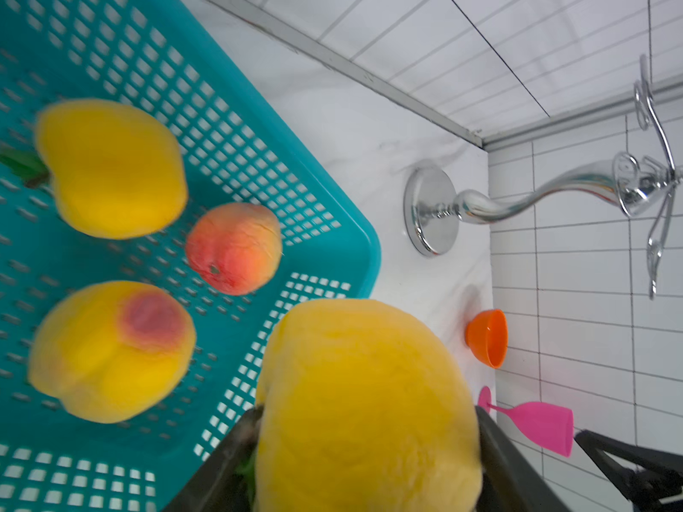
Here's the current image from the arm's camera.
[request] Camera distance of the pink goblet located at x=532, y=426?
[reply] around 53.0 cm
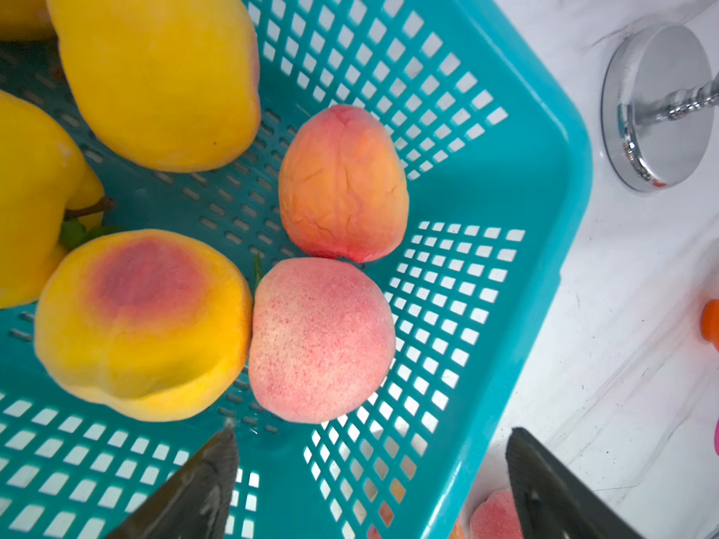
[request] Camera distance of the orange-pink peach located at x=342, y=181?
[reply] around 13.2 cm
